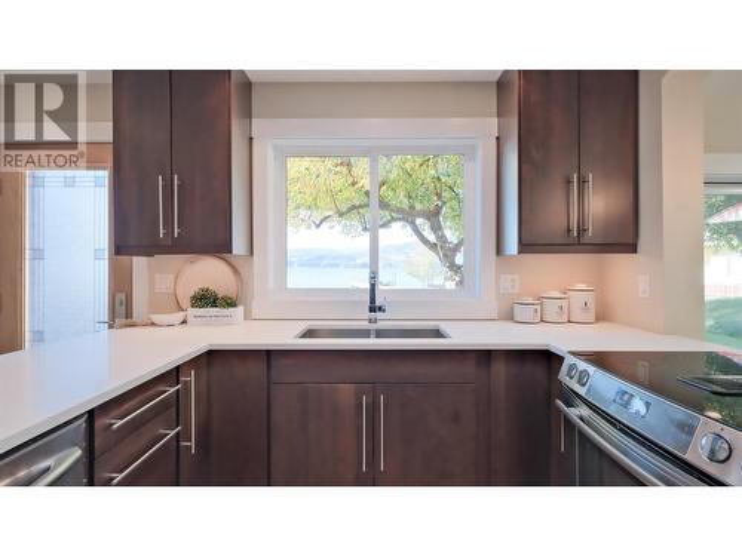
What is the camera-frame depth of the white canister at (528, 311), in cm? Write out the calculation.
Edge pixels: (512, 311), (541, 311)
Physical size parallel to the image plane: about 15.9 cm
Size in pixels = 541 - 512 = 29 px
Focal length: about 430 px
Distance = focal length * physical size / size in pixels = 430 * 15.9 / 29 = 235.8 cm
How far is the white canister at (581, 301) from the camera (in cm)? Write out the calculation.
Edge pixels: (580, 283), (580, 323)
Physical size parallel to the image plane: about 21.9 cm
Size in pixels = 323 - 283 = 40 px
Distance = focal length * physical size / size in pixels = 430 * 21.9 / 40 = 235.4 cm
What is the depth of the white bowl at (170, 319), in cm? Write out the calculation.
Edge pixels: (150, 321), (186, 317)
Physical size parallel to the image plane: about 19.5 cm
Size in pixels = sqrt((186 - 150)^2 + (321 - 317)^2) = 36 px
Distance = focal length * physical size / size in pixels = 430 * 19.5 / 36 = 232.9 cm
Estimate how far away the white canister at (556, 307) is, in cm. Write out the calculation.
Edge pixels: (555, 291), (555, 323)
Physical size parallel to the image plane: about 17.4 cm
Size in pixels = 323 - 291 = 32 px
Distance = focal length * physical size / size in pixels = 430 * 17.4 / 32 = 233.8 cm
